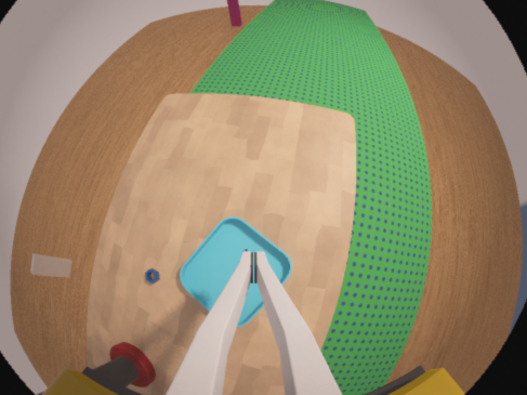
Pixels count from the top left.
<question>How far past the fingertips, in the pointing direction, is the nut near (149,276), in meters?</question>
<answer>0.069 meters</answer>
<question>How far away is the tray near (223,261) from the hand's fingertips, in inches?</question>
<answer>3.7 inches</answer>
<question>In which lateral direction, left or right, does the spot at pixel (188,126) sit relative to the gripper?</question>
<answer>left</answer>
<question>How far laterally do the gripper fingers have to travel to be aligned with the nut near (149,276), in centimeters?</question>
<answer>left 15.1 centimeters</answer>
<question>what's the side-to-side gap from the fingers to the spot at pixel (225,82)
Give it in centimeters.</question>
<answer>left 5.8 centimeters</answer>
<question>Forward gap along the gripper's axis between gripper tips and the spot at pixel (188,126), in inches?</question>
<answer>7.2 inches</answer>
